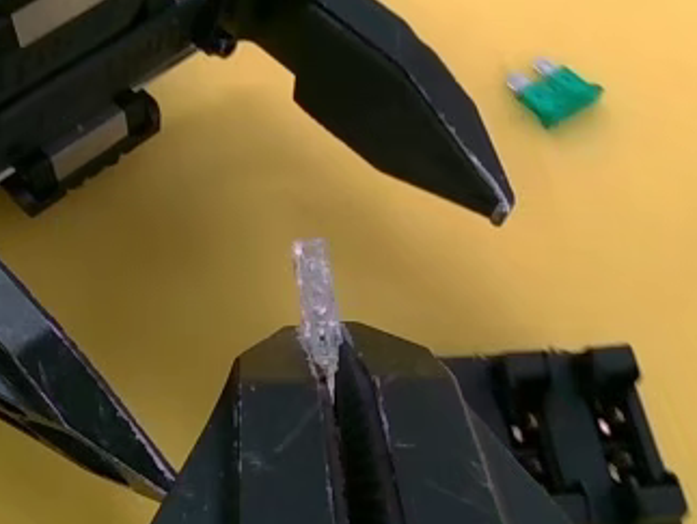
| the surface at <365, 410> depth from viewpoint | 0.079 m |
| the surface at <527, 447> camera distance | 0.148 m |
| the surface at <506, 410> distance from viewpoint | 0.149 m |
| the surface at <616, 367> distance from viewpoint | 0.152 m |
| the surface at <48, 451> minus the surface at <7, 367> depth | 0.029 m |
| the surface at <581, 132> camera distance | 0.211 m |
